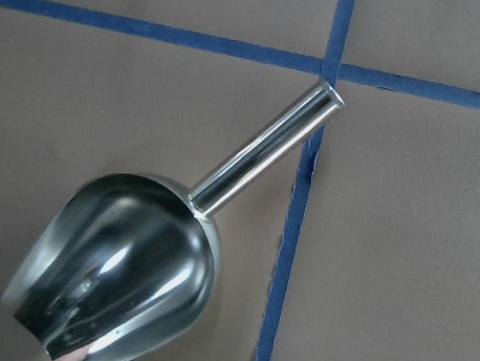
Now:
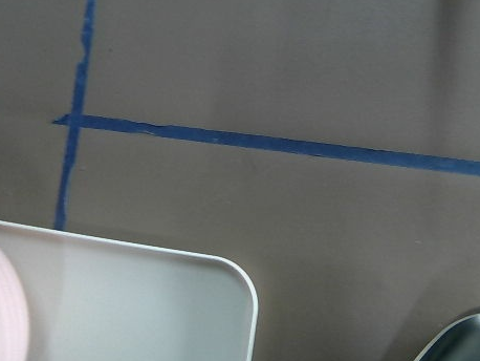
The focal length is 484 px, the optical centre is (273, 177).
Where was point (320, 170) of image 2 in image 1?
[8, 24]
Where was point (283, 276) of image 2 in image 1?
out of view
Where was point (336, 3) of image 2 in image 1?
out of view
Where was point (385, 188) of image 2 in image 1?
[74, 49]
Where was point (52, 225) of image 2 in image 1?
out of view
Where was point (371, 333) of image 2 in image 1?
[44, 207]
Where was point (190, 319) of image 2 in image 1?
out of view
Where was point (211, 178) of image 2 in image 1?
out of view
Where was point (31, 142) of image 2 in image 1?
out of view
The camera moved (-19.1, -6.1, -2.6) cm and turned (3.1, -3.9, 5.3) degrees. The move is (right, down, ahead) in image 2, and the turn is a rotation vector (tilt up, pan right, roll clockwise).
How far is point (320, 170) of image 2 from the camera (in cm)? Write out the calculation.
Match in image 1: (8, 24)
Lens distortion: small
With the camera's turn undone = (8, 24) rotated by (-3.1, 3.9, -5.3) degrees = (42, 79)
Disparity in x = 42 − 320 = -278 px
Pixels from centre = 42 − 273 = -231 px
Depth = (focal length × move right − pixels from centre × move ahead) ÷ disparity = (484 × (-19.1) − (-231) × (-2.6)) ÷ (-278) = (-9244.4 − 600.6) ÷ (-278) = -9845 ÷ (-278) = 35.4 cm
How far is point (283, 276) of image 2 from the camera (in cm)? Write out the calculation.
Match in image 1: out of view, so can't triangulate
Depth ≈ 35.3 cm
